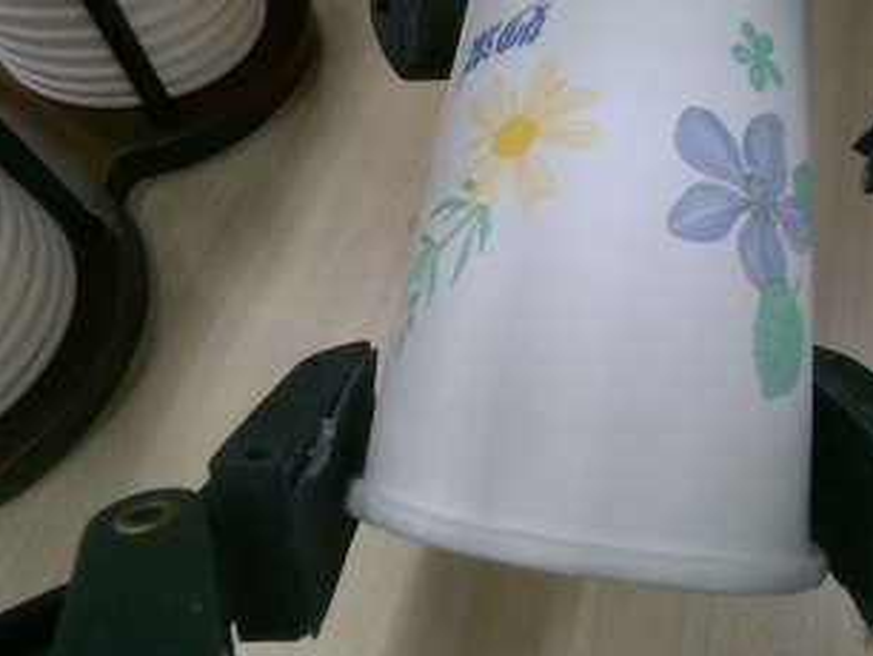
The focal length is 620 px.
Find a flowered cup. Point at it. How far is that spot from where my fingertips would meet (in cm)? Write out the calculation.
Where the fingertips would meet: pixel (564, 383), depth: about 11.4 cm
Flowered cup: pixel (606, 286), depth: about 5.8 cm
Ahead = object depth - fingertip depth = 5.8 - 11.4 = -5.6 cm
Right of the fingertips: about -0.1 cm
Down from the fingertips: about -1.3 cm
Straight-line distance = sqrt(ahead^2 + right^2 + down^2) = sqrt((-5.6)^2 + (-0.1)^2 + (-1.3)^2) = 5.7 cm
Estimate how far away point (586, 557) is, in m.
0.053
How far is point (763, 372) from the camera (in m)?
0.060
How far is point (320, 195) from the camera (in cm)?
17.3
